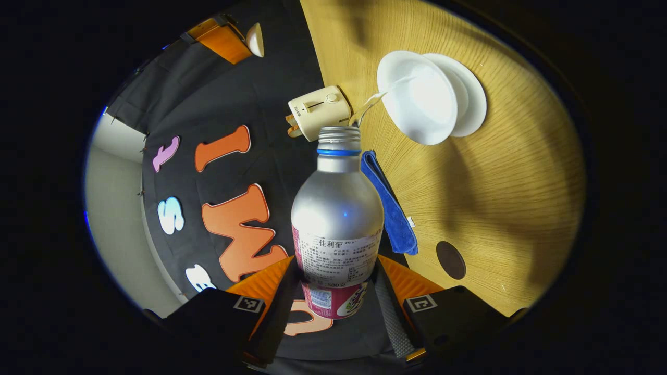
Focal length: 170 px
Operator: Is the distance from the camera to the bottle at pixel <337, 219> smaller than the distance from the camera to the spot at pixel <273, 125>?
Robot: Yes.
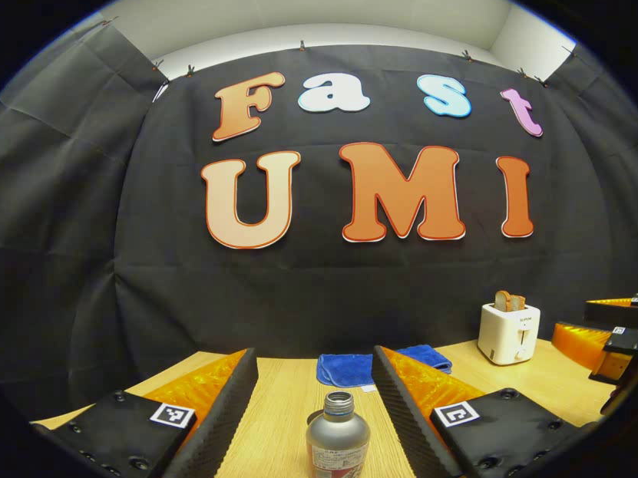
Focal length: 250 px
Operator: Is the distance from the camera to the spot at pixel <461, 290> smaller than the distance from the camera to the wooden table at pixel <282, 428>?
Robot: No.
